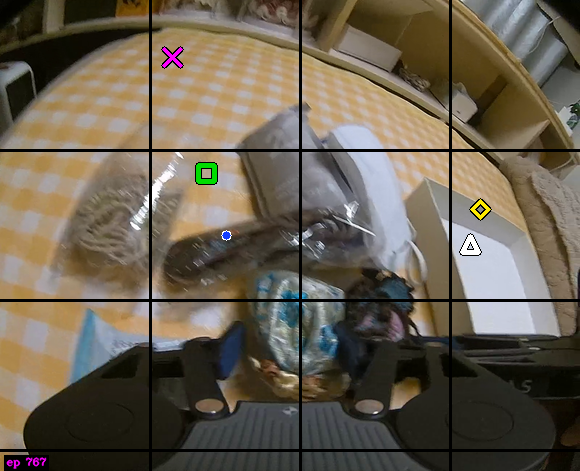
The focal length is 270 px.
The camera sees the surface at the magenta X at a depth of 283 millimeters.
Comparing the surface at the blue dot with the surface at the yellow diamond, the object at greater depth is the surface at the yellow diamond.
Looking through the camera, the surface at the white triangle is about 338 millimeters away.
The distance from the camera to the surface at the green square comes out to 220 millimeters.
